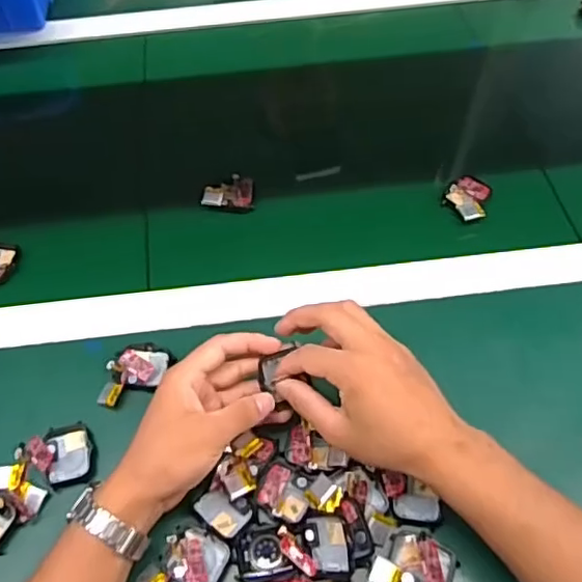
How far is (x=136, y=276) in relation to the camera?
1.879ft

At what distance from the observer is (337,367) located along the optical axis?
1.326ft

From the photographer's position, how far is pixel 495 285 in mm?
549

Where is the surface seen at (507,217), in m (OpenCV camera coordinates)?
(0.208, -0.071, 0.592)

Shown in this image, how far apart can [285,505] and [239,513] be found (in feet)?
0.113

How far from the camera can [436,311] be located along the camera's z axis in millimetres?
557

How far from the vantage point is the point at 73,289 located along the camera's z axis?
1.884 ft

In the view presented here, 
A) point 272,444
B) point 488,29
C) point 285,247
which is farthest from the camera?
point 488,29

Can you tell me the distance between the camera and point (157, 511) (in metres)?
0.413

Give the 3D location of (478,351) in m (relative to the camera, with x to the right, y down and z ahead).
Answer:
(0.165, 0.053, 0.543)

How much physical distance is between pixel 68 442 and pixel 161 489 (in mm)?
121

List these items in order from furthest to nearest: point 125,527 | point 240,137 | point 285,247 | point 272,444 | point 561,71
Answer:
point 240,137, point 561,71, point 285,247, point 272,444, point 125,527

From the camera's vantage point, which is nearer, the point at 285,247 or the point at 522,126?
the point at 285,247

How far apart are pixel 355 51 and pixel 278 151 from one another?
44.8 cm

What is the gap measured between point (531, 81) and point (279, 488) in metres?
0.761

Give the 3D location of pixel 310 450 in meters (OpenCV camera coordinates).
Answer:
(0.015, 0.121, 0.466)

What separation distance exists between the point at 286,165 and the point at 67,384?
81.9cm

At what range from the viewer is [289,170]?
123.0cm

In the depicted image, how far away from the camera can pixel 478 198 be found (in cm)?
60.0

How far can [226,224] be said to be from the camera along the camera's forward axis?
0.606 meters

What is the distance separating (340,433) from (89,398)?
221mm

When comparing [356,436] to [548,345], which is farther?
[548,345]

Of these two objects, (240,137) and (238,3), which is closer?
(238,3)
